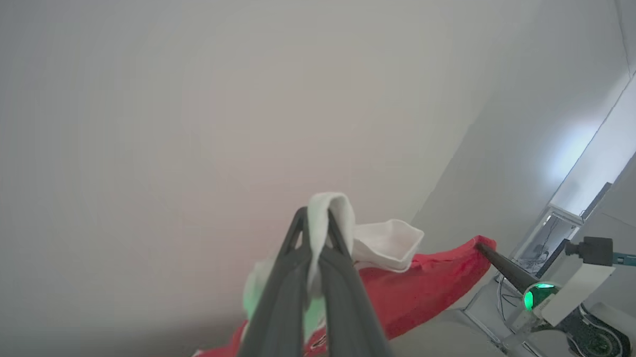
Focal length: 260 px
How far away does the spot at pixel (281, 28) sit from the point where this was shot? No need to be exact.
about 30 centimetres
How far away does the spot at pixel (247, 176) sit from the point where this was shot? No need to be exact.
about 35 centimetres
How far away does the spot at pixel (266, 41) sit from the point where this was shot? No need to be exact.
about 30 centimetres
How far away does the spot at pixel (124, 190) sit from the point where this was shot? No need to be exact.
about 29 centimetres
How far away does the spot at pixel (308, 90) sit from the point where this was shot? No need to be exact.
about 35 centimetres
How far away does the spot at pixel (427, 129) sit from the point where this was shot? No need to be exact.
about 48 centimetres
